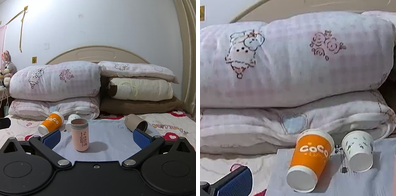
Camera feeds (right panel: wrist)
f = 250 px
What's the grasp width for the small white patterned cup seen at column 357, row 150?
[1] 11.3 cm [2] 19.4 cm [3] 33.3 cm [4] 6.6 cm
4
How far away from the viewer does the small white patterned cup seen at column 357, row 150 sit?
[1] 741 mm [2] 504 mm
2
